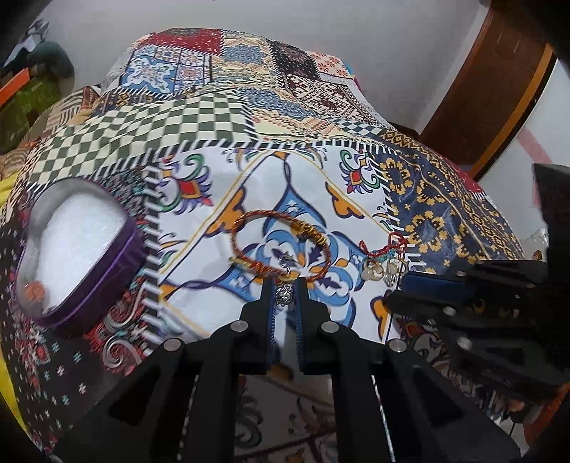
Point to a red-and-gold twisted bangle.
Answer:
(281, 245)

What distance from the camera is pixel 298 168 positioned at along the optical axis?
0.523 ft

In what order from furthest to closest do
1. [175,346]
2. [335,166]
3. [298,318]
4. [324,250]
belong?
[335,166], [324,250], [298,318], [175,346]

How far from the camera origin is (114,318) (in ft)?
0.293

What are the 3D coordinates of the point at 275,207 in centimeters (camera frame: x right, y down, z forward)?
(-0.7, -1.5, 15.0)

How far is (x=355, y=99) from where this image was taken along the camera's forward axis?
523 mm

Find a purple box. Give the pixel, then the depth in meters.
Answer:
(106, 281), 0.083 meters

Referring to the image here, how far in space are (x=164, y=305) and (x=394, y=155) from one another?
0.830ft

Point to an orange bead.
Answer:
(34, 290)

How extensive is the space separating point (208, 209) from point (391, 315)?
0.149 meters

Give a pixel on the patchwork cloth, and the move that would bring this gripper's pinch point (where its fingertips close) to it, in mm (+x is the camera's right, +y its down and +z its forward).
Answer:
(200, 118), offset (-76, -133, 34)

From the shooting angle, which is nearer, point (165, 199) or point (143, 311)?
point (143, 311)

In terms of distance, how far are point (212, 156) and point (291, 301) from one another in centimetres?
11.2

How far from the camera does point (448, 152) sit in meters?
1.452

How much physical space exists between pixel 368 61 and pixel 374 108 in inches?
19.03

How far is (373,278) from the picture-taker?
152 mm

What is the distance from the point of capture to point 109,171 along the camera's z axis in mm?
130

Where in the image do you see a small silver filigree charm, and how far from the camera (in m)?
[284, 295], 0.126 m

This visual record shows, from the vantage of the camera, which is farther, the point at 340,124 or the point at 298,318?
the point at 340,124

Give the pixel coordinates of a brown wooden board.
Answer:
(499, 89)

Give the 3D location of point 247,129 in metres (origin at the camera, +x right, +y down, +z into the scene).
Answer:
(-0.034, -0.088, 0.175)

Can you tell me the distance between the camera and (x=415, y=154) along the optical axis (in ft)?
0.718

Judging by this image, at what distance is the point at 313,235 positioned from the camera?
0.155 m
